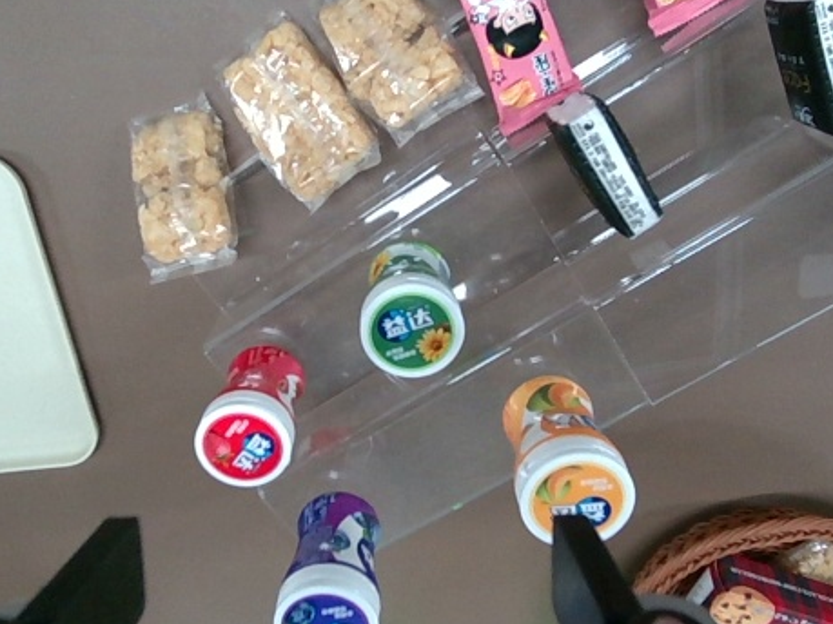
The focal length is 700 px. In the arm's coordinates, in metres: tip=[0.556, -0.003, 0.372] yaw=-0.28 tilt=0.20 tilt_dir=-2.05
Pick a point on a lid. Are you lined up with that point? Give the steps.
Lid: at (242, 443)
Where the gripper would land: (406, 189)
Error right in the image ≈ -0.090 m
Error up in the image ≈ -0.111 m
Image right, in the arm's axes = (cos(yaw), sin(yaw)) = (cos(-0.28), sin(-0.28)) = (0.961, -0.276)
Image up, in the arm's axes = (-sin(yaw), cos(yaw)) = (0.276, 0.961)
Move = error right × image right + error up × image up = -0.090 × (0.961, -0.276) + (-0.111) × (0.276, 0.961) = (-0.117, -0.082) m
Target = tip + move = (0.556, -0.003) + (-0.117, -0.082) = (0.439, -0.085) m
Distance to move = √((-0.117)² + (-0.082)²) = 0.143 m
Lined up (within 0.02 m)? 0.143 ≥ 0.02, so no
